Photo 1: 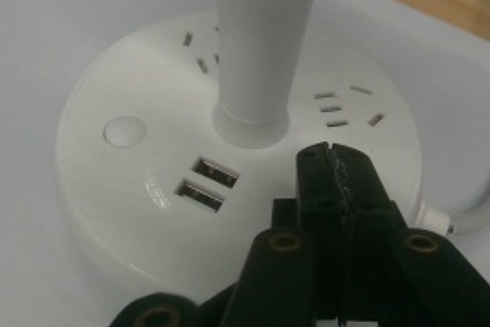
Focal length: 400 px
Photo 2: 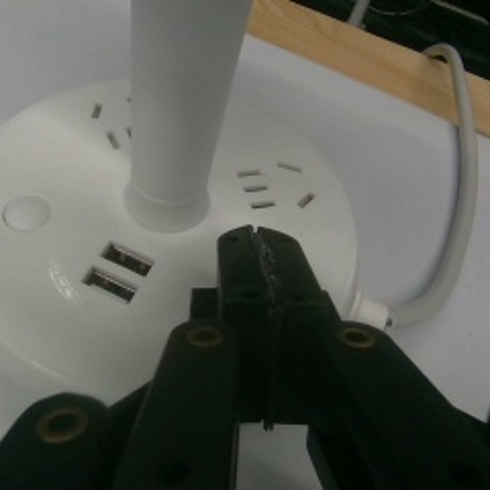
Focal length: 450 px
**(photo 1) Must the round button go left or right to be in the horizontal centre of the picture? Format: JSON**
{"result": "right"}

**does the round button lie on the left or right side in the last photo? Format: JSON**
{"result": "left"}

